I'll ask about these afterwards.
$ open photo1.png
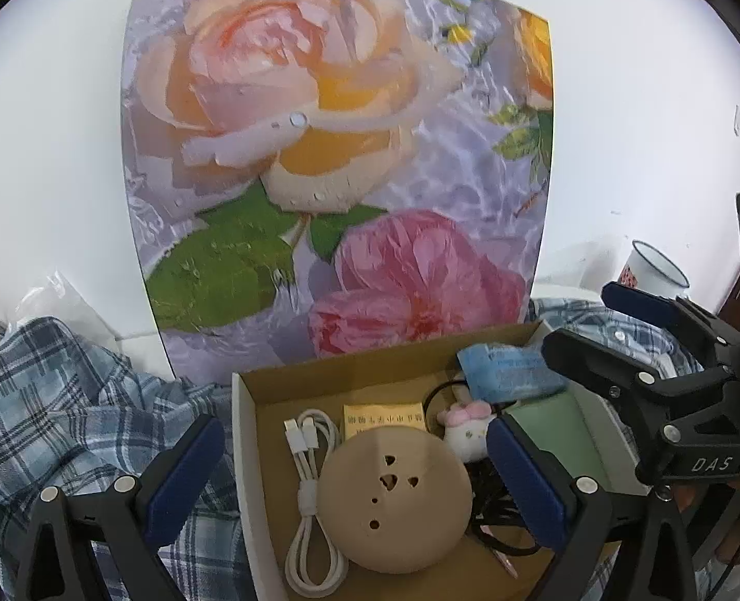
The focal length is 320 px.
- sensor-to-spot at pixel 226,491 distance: 6 inches
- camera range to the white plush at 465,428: 7 inches
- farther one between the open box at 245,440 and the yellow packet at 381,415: The yellow packet
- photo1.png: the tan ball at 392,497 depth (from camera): 5 inches
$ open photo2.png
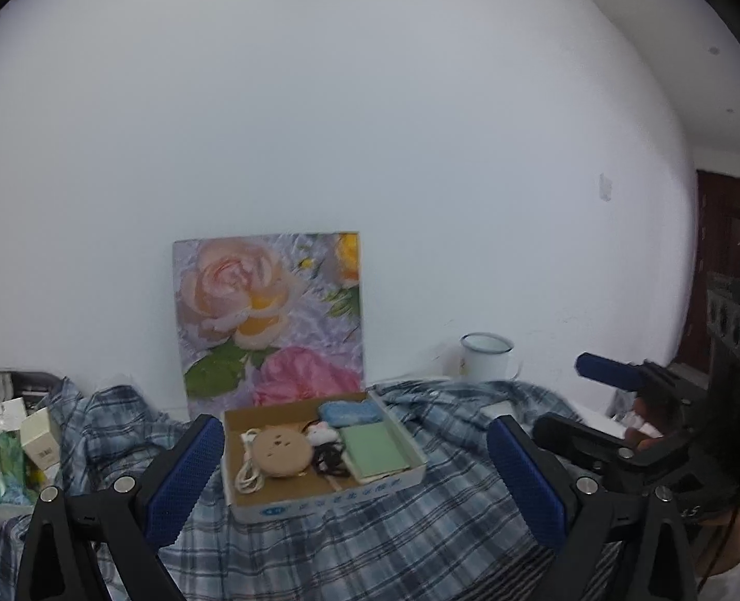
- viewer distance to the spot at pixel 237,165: 17 inches
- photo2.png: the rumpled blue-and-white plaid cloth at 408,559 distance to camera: 9 inches
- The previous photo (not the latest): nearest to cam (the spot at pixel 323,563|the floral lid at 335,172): The spot at pixel 323,563
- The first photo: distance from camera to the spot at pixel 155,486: 2 inches
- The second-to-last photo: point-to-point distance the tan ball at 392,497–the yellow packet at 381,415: 2 inches
